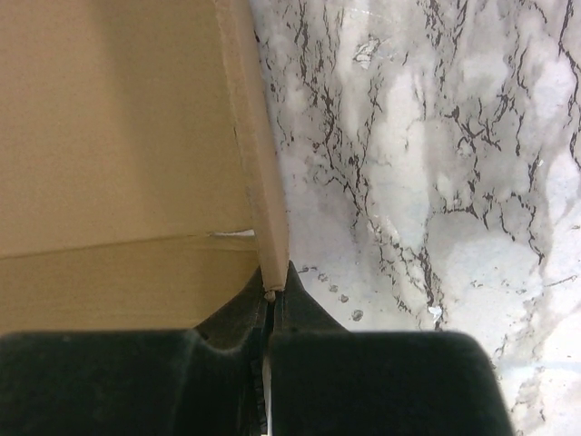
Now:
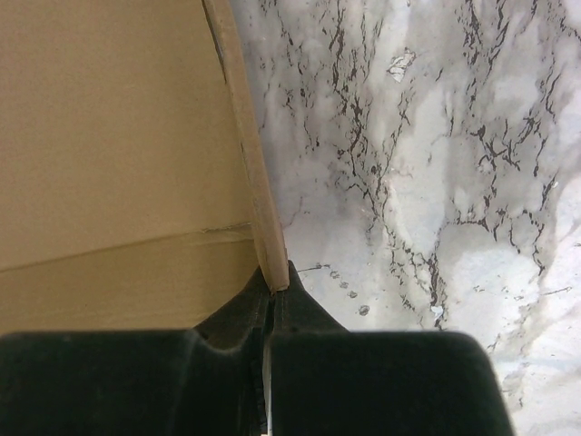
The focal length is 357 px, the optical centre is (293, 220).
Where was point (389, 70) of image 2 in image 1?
[356, 58]
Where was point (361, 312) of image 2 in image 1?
[355, 318]
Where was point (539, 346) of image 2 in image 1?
[552, 346]
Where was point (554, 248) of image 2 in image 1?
[550, 232]
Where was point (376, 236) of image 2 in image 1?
[361, 232]
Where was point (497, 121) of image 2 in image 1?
[470, 100]
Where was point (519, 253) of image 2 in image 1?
[514, 241]
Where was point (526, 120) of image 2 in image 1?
[499, 97]
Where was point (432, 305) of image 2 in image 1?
[429, 306]
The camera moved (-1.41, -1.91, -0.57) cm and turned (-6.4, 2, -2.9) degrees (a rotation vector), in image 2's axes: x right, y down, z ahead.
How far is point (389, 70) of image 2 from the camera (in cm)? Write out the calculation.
Same point in image 1: (356, 58)
Lens distortion: small
With the camera's turn undone = (356, 58) rotated by (6.4, -2, 2.9) degrees = (356, 12)
Disparity in y = 12 - 70 = -58 px
Pixels from centre = 12 - 220 = -208 px
Depth = (focal length · move down - pixels from centre · move ahead) / disparity = (357 · (-1.91) - (-208) · (-0.57)) / (-58) = (-681.87 - 118.56) / (-58) = -800.43 / (-58) = 13.8 cm
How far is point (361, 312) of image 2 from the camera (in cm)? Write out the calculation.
Same point in image 1: (355, 318)
Lens distortion: small
With the camera's turn undone = (355, 318) rotated by (6.4, -2, 2.9) degrees = (337, 278)
Disparity in y = 278 - 312 = -34 px
Pixels from centre = 278 - 220 = 58 px
Depth = (focal length · move down - pixels from centre · move ahead) / disparity = (357 · (-1.91) - 58 · (-0.57)) / (-34) = (-681.87 - (-33.06)) / (-34) = -648.81 / (-34) = 19.1 cm
